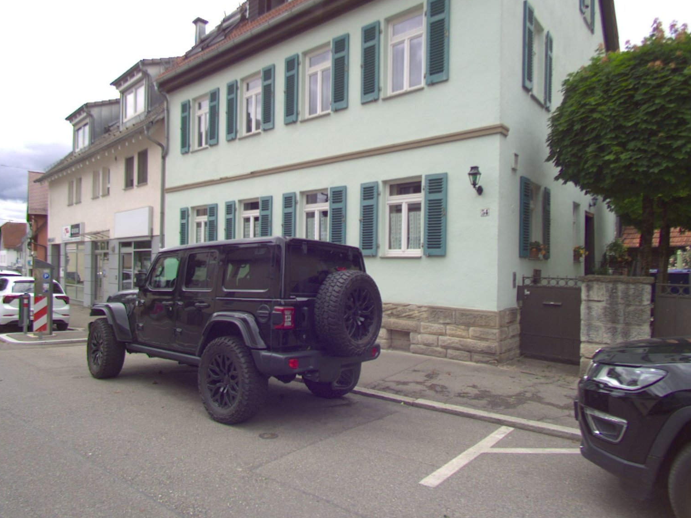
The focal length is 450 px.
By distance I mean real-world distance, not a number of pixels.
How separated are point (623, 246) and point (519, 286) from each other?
312 inches

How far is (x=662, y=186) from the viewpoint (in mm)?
7172

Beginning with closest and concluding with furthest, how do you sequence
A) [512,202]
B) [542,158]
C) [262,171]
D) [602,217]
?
[512,202]
[542,158]
[262,171]
[602,217]

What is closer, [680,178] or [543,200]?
[680,178]

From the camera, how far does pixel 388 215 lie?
8760mm

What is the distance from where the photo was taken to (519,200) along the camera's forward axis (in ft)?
26.7

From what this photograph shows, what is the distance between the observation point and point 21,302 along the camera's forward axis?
9.81 meters

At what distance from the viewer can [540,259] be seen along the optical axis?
9.02 meters

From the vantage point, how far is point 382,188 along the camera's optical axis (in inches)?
344

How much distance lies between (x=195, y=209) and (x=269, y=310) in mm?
9339

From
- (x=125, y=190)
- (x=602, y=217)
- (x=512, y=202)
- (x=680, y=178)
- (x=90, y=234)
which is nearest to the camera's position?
(x=680, y=178)

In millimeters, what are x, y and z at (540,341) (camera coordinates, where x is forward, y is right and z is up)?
(7956, 3265, -1363)

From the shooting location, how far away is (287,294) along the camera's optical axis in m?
4.35

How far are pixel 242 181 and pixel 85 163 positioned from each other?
10.6 m

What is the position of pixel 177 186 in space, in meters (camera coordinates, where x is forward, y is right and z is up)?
(13.12, -5.00, 2.12)

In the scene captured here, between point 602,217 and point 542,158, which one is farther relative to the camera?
point 602,217

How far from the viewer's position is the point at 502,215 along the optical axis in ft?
24.5

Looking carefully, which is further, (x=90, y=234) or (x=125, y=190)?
(x=90, y=234)

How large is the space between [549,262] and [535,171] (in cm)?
188

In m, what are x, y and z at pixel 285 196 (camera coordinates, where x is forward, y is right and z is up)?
(10.20, -1.36, 1.37)

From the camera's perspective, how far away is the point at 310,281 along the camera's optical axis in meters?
4.68

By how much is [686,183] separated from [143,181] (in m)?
14.2

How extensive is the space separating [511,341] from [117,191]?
14.6 m
